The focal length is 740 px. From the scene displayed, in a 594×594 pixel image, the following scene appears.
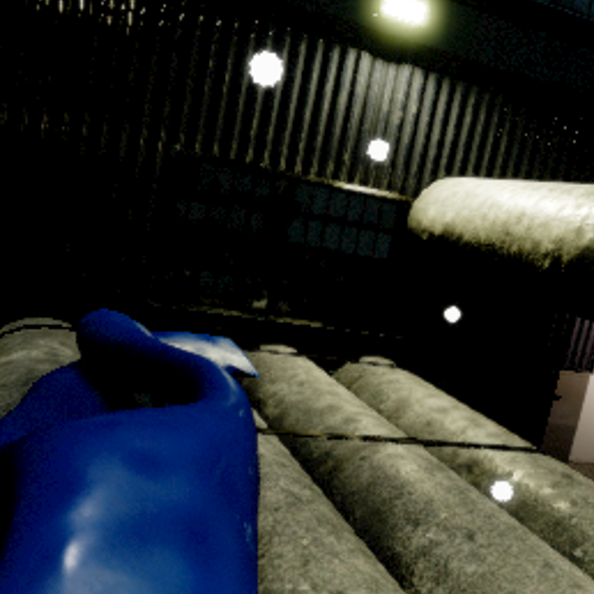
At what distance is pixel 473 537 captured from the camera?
11.7 ft

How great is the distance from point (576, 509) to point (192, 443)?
9.03 ft

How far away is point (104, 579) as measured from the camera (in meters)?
2.12

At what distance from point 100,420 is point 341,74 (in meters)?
5.44

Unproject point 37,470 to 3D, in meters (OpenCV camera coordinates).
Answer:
(-0.84, 0.57, 2.41)

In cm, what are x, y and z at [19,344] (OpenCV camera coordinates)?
(-209, 38, 569)

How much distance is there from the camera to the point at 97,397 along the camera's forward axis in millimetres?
4179

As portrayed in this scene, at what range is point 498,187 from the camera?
667cm

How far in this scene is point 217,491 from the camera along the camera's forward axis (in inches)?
103

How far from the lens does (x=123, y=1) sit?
660 cm

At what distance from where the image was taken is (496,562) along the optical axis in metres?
3.35

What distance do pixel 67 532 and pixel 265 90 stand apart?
559 cm

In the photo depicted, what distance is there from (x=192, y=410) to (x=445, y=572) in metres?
1.51

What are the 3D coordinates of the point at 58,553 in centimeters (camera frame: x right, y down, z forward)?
(-69, 75, 213)

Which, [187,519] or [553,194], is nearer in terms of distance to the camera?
[187,519]

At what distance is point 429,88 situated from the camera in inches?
300

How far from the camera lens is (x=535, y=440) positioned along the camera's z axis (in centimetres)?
885

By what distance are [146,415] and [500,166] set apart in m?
6.27

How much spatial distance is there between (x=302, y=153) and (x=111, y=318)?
10.5 ft
